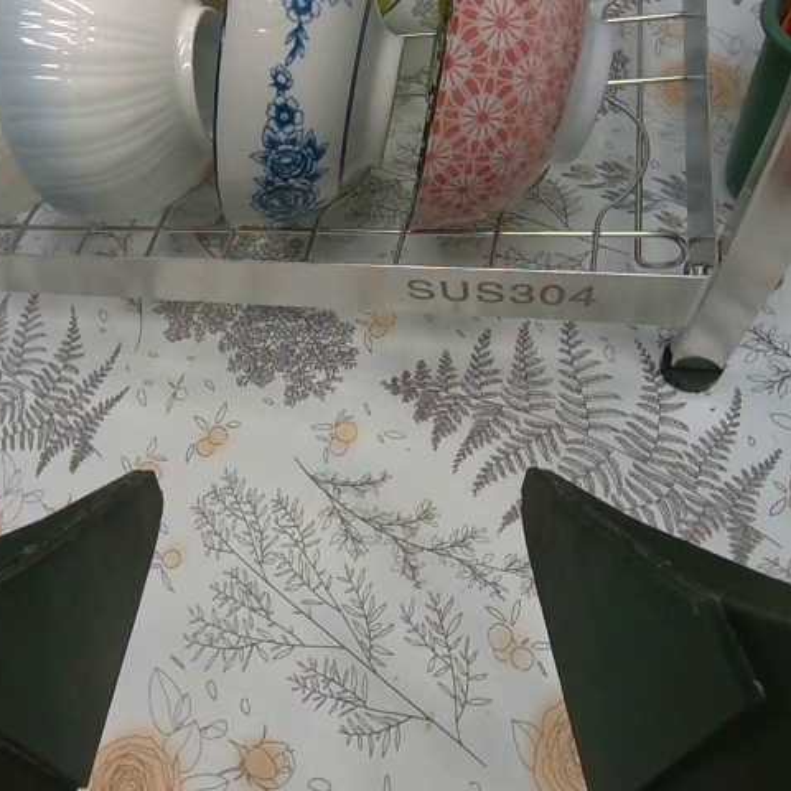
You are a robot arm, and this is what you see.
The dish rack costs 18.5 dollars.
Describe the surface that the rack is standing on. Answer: White cloth or sheet with botanical print
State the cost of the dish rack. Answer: 18.5 dollars
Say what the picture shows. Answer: Three bowls stand on their sides in a metal dish rack on a surface printed with ferns and flowers, with two dark gripper fingers in the foreground.
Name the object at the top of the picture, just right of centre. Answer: A red-and-white patterned bowl
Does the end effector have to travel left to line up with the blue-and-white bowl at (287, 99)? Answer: yes
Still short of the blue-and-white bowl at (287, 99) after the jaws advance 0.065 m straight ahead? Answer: yes
